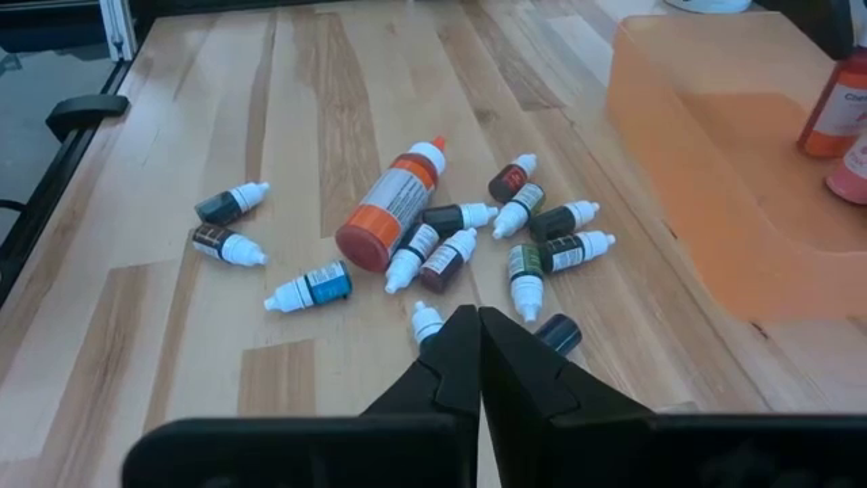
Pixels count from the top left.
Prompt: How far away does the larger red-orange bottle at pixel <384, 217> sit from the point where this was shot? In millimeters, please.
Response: From the viewpoint of this photo, the larger red-orange bottle at pixel <384, 217> is 256 mm away.

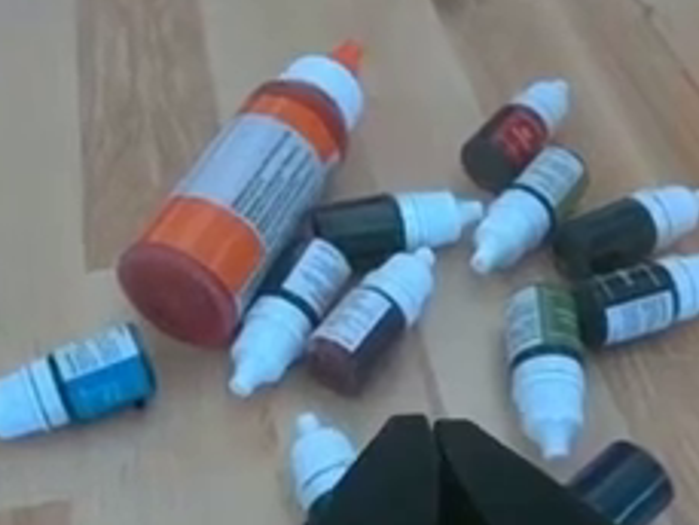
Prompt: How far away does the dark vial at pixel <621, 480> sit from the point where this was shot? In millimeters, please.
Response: From the viewpoint of this photo, the dark vial at pixel <621, 480> is 222 mm away.

